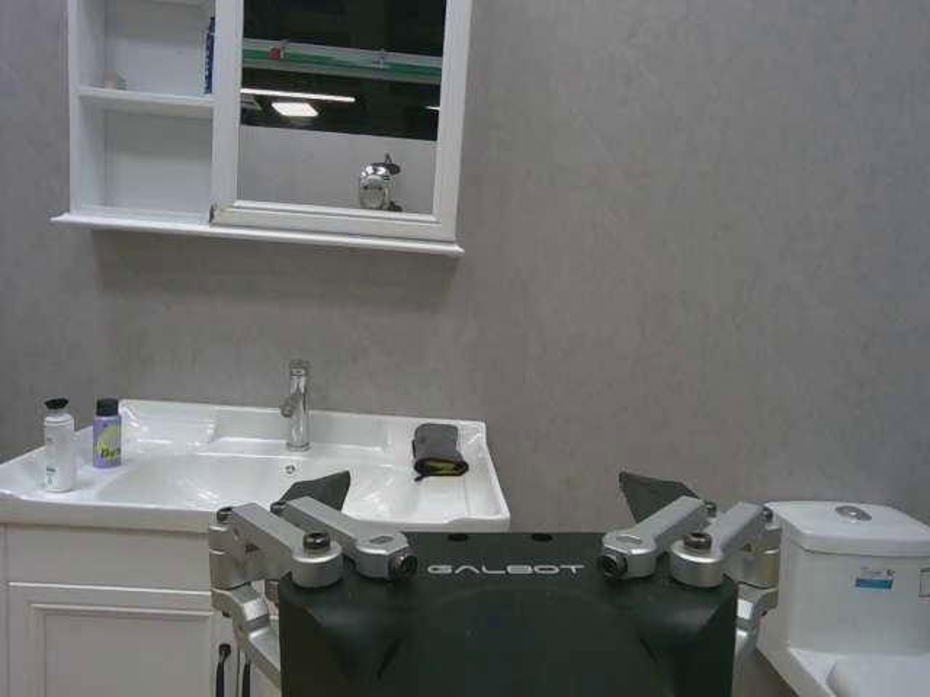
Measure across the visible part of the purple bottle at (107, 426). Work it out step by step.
Real size ~ 12.2 cm
Edge pixels: (107, 398), (107, 466)
Apparent size = 466 - 398 = 68 px
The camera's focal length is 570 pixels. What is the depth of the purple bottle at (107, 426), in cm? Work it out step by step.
Distance from the camera = focal length * real size / apparent size = 570 * 12.2 / 68 = 102.3 cm
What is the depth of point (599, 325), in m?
1.25
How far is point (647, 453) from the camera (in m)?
1.31
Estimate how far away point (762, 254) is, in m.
1.26
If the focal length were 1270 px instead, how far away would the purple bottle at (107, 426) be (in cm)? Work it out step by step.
Distance from the camera = focal length * real size / apparent size = 1270 * 12.2 / 68 = 227.9 cm
